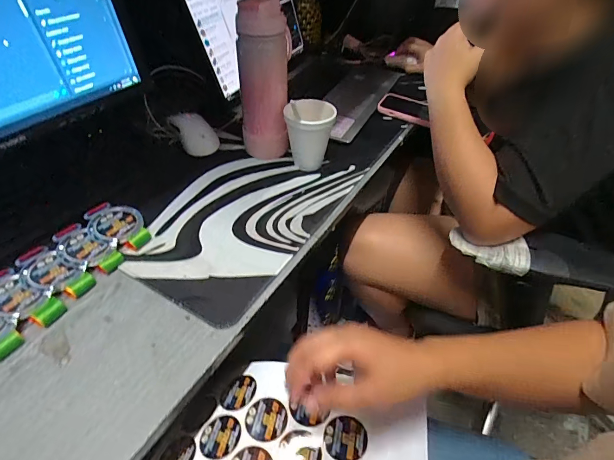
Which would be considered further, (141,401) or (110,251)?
(110,251)

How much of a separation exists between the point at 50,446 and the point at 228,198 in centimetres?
33.9

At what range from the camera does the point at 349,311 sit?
3.352 ft

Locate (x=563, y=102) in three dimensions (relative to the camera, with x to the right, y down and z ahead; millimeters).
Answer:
(398, -198, 568)

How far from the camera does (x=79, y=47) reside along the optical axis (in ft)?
1.689

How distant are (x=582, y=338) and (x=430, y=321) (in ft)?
1.368

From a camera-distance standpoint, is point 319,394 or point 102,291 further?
point 102,291

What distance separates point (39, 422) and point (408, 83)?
890mm

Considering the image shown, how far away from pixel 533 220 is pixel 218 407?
0.473 metres

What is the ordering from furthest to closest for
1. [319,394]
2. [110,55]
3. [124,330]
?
1. [110,55]
2. [124,330]
3. [319,394]

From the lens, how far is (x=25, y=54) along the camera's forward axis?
468 mm

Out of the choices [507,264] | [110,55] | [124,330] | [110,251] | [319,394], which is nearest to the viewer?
[319,394]

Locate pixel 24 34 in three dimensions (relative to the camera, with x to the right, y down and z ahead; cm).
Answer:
(-35.6, -24.6, 46.1)

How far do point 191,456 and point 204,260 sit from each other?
0.696 ft

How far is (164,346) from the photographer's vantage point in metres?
0.370

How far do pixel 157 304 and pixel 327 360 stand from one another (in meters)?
0.204

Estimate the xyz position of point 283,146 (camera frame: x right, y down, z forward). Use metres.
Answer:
(-0.040, -0.142, 0.620)

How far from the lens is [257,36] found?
0.509m

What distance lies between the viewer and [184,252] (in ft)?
1.504

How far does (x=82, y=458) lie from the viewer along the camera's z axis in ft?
0.978

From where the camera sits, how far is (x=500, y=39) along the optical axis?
51.4cm

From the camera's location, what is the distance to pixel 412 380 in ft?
1.049

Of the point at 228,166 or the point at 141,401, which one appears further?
the point at 228,166
